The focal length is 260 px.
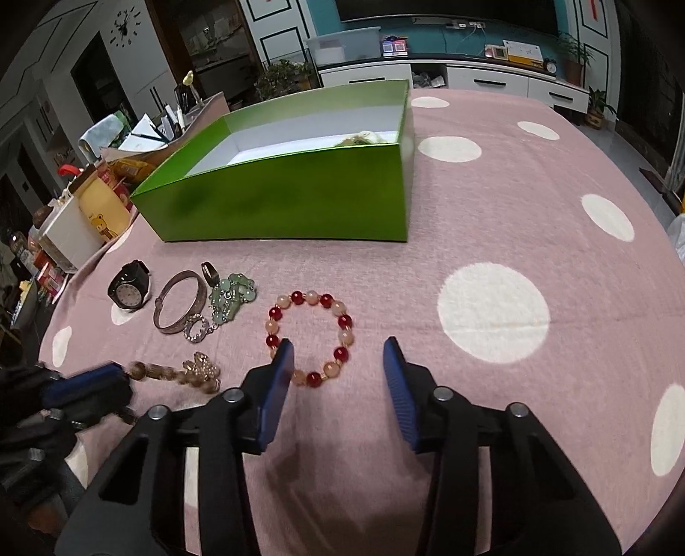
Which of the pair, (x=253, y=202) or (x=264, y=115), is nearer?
(x=253, y=202)

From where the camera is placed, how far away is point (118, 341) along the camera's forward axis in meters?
0.184

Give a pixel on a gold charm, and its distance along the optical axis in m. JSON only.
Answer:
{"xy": [201, 366], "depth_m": 0.148}

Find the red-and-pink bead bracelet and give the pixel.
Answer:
(299, 297)

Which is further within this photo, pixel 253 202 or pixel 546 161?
pixel 546 161

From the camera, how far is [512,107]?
0.320 meters

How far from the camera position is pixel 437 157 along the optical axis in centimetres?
24.1

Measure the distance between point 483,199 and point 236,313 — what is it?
21.2cm

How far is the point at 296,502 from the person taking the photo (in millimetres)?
92

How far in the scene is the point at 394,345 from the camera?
0.112m

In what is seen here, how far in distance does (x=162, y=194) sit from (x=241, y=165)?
10.3 cm

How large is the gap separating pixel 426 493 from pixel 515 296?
0.120 meters

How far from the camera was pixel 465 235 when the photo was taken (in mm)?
171

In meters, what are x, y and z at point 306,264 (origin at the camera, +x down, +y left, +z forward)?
(-0.010, 0.023, 0.187)

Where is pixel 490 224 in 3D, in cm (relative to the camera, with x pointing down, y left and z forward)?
(-4.0, -11.3, 17.1)

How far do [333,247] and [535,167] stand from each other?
0.768 feet

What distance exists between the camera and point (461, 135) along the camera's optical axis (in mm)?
266

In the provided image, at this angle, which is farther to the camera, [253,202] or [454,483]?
[253,202]

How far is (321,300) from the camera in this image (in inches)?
6.24
